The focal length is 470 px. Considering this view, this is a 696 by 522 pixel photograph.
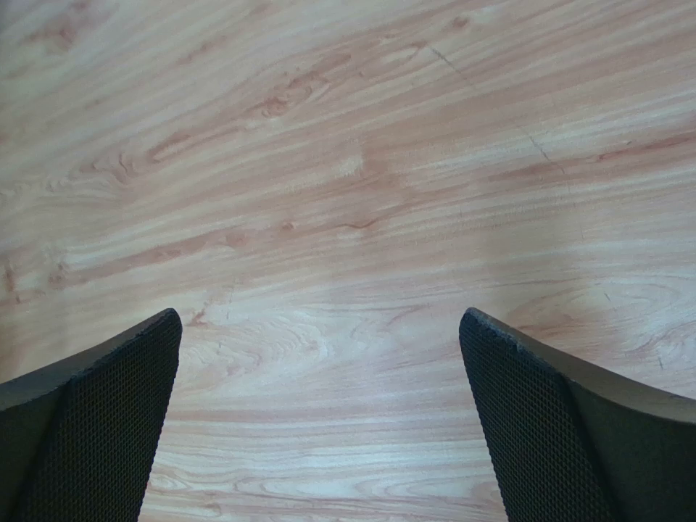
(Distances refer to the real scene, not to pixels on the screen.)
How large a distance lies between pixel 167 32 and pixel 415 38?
25.1 centimetres

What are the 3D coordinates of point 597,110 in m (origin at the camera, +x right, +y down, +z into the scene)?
(0.141, -0.086, 0.271)

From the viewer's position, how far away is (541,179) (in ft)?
0.918

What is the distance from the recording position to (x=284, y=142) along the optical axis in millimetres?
361

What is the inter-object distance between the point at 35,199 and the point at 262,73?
1.019 feet

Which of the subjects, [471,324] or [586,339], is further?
[586,339]

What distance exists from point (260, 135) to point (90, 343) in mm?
258

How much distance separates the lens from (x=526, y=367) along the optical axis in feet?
0.336

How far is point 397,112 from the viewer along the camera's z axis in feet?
1.059

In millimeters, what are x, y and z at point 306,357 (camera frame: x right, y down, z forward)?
(-30, 69, 333)

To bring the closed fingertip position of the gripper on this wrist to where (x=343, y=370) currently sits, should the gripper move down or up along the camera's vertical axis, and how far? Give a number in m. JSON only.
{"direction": "down", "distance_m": 0.058}

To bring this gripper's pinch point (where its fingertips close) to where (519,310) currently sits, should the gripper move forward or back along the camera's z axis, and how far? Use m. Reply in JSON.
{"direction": "forward", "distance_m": 0.128}

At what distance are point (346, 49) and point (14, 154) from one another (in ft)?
1.401

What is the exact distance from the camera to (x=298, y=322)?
339 mm

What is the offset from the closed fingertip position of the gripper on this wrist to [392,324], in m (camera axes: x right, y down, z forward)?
(0.037, 0.025, 0.159)

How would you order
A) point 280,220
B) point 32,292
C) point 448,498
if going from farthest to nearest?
point 32,292 → point 280,220 → point 448,498

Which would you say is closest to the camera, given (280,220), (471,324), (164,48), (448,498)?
(471,324)

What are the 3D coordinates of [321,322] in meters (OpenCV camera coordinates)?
(-0.019, 0.043, 0.330)

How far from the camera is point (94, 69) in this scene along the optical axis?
1.557 ft

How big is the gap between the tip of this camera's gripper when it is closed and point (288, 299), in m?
0.199

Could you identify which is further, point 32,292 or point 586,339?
point 32,292

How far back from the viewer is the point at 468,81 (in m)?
0.304

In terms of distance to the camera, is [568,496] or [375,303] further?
[375,303]

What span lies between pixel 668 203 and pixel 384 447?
215 mm

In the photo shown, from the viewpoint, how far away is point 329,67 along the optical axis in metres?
0.351

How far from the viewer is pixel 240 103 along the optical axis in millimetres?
384

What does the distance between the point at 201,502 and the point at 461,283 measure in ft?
0.860
